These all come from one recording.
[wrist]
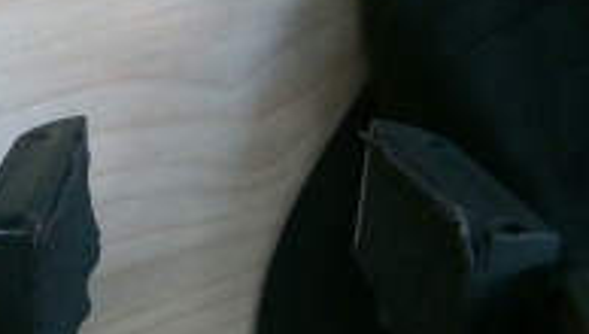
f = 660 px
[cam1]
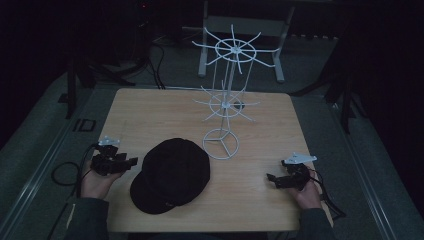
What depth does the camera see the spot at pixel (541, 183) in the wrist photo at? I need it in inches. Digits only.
6.9
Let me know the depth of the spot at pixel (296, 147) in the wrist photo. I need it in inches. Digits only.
7.3
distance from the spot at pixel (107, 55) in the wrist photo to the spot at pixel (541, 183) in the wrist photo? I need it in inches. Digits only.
4.6
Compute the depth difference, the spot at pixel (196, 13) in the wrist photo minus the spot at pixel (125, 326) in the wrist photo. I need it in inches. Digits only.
1.4
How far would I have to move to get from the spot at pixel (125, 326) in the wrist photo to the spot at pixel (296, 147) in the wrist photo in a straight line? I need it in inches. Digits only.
2.6
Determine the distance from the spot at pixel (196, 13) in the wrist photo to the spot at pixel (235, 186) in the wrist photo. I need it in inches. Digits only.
2.1
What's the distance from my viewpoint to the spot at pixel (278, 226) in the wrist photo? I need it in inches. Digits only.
6.9
